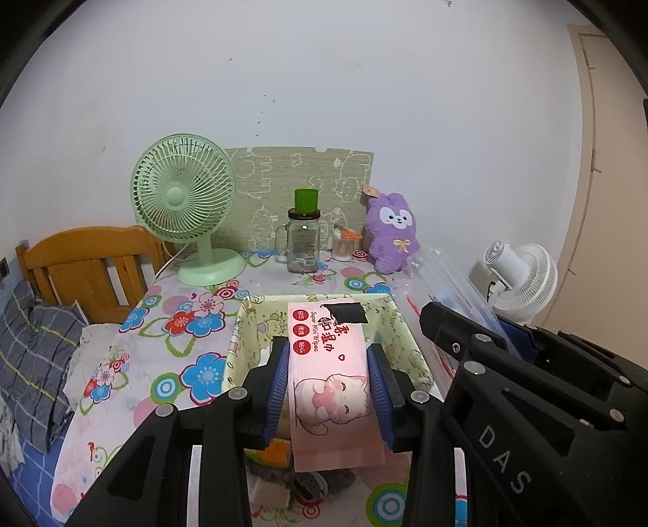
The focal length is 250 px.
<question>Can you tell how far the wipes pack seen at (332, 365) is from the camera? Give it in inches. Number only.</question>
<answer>4.4</answer>
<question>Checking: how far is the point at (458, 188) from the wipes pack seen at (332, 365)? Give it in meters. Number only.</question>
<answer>0.766</answer>
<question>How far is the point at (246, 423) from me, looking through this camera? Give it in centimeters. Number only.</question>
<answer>6.7</answer>
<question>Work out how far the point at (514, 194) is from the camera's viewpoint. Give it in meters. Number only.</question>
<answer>0.693</answer>
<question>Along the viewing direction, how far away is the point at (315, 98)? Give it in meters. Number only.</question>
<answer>0.496</answer>
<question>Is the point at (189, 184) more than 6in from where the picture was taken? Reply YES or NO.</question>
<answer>YES</answer>
